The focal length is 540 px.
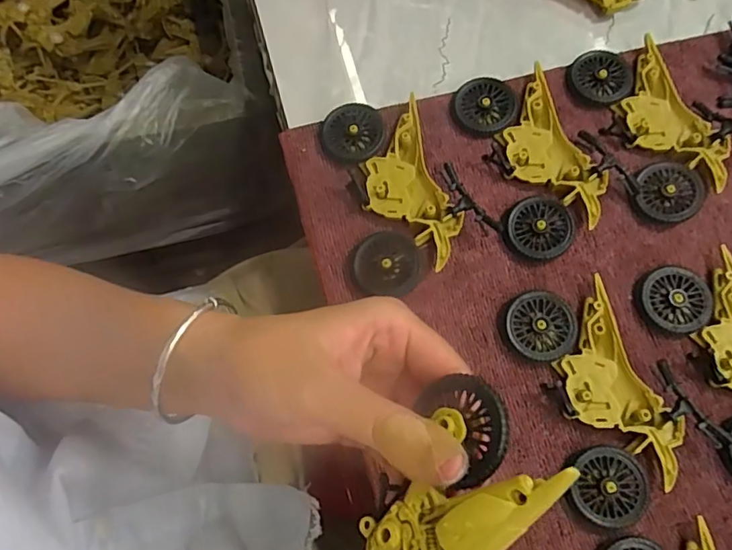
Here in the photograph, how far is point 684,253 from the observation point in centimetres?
30.3

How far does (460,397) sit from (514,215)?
0.143m

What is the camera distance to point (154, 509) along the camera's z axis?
1.080 feet

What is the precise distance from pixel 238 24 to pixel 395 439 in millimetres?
415

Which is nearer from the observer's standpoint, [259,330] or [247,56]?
[259,330]

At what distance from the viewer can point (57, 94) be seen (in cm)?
62.1

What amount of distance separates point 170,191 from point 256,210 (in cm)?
9.4

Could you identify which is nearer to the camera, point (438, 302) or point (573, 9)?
point (438, 302)

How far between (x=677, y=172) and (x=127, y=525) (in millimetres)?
376

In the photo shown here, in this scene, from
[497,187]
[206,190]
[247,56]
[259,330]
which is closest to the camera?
[259,330]

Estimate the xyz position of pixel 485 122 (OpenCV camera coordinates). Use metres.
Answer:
(0.071, -0.090, 0.319)

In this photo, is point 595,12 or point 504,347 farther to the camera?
point 595,12

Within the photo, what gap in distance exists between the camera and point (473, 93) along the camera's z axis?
1.062 feet

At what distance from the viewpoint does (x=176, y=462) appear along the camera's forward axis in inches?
13.98

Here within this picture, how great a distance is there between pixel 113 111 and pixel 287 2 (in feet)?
0.591

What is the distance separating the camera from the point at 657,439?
266 millimetres

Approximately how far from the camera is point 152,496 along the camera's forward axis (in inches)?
13.05

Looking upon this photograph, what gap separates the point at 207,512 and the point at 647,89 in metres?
0.393

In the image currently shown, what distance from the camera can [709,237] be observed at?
1.000 ft

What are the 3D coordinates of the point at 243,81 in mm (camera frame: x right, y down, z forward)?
(-105, -166, 461)

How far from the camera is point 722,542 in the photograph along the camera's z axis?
262mm

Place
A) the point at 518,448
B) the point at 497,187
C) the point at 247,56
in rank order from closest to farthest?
the point at 518,448
the point at 497,187
the point at 247,56

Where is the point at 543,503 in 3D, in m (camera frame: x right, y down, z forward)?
(0.053, 0.068, 0.159)
